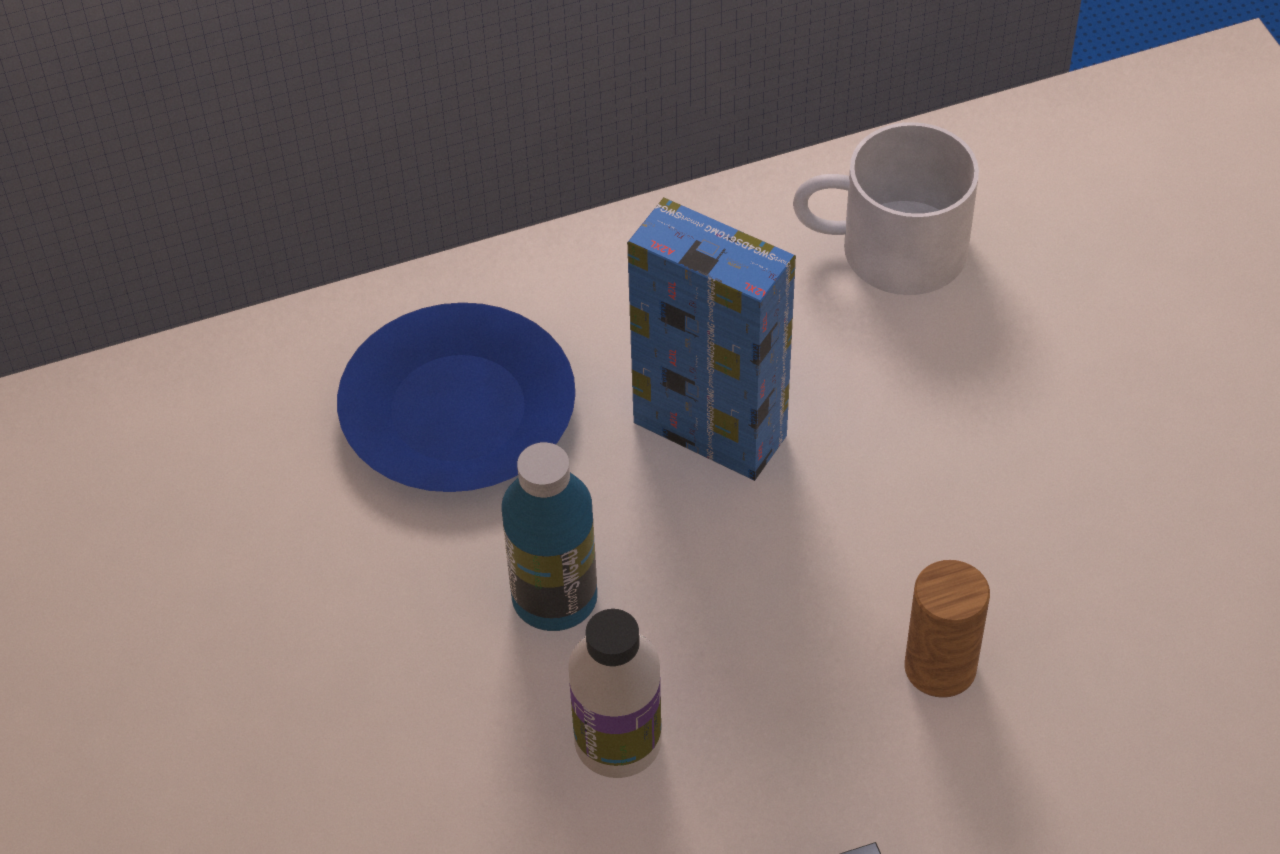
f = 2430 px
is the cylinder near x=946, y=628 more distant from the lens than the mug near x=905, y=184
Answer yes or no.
No.
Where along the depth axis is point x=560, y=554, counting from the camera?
1.44 metres.
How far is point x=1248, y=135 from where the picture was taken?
1.74 metres.
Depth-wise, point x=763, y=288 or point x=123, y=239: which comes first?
Point x=763, y=288.
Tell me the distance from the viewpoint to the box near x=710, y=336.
1.48 metres.
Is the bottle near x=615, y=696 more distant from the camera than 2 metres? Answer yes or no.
No.
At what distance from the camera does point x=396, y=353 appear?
1.62 metres.
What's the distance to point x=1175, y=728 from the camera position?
1.45 metres.
